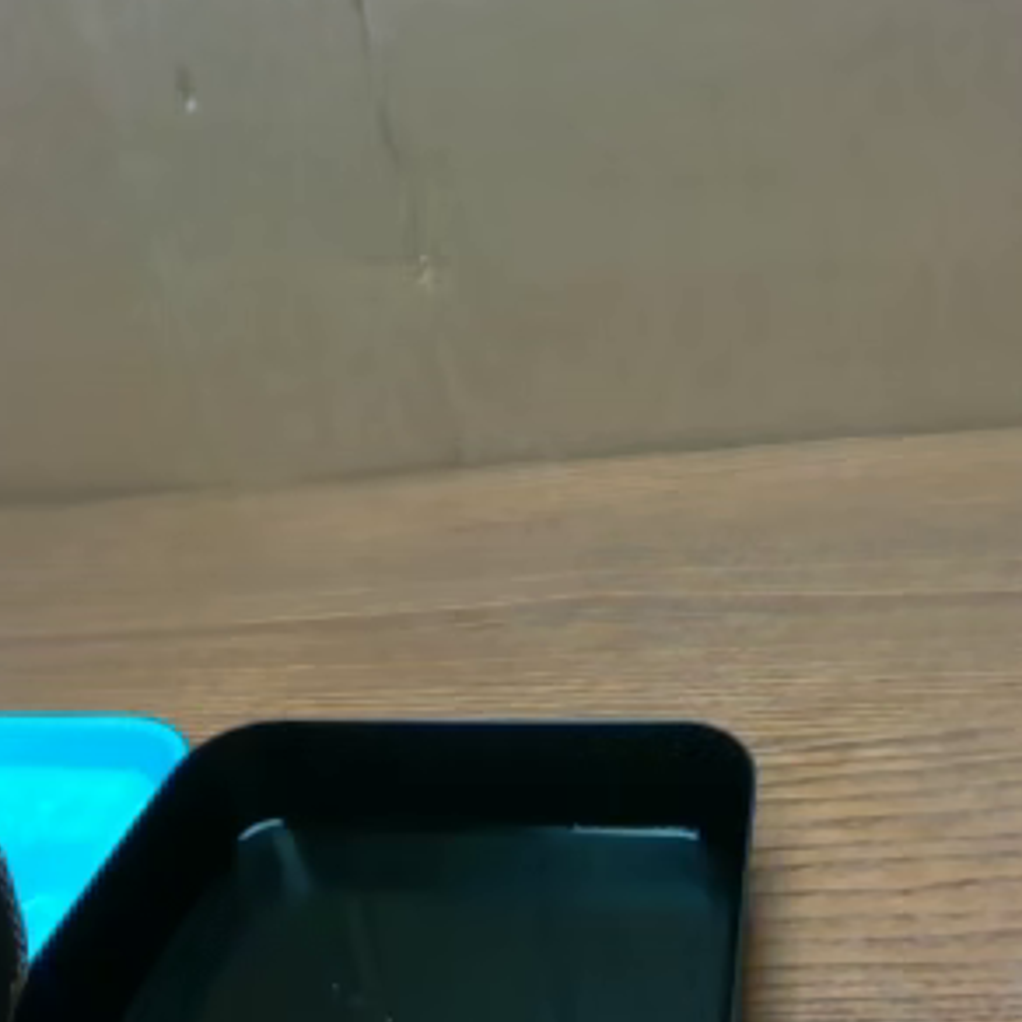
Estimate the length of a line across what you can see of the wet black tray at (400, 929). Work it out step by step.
Physical size ≈ 18.9 cm
Edge pixels: (64, 924), (740, 924)
Apparent size = 740 − 64 = 676 px
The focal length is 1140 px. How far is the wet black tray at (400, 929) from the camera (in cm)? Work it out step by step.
Distance = focal length × physical size / apparent size = 1140 × 18.9 / 676 = 31.9 cm
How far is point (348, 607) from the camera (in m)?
0.534
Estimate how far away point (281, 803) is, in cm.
38.6
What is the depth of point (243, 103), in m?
0.576
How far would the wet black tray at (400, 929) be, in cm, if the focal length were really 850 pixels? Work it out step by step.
Distance = focal length × physical size / apparent size = 850 × 18.9 / 676 = 23.8 cm
